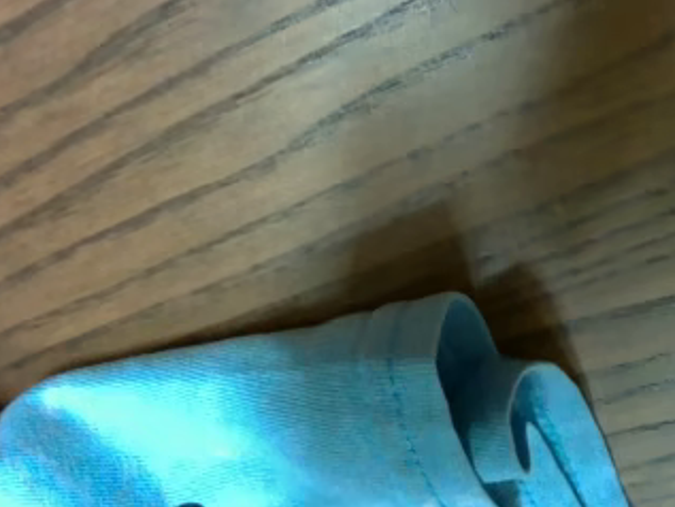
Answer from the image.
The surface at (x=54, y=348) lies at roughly 6.4 inches from the camera.
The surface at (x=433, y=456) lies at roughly 4.7 inches from the camera.
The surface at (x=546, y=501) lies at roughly 5.5 inches from the camera.
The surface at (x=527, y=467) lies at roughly 4.8 inches from the camera.
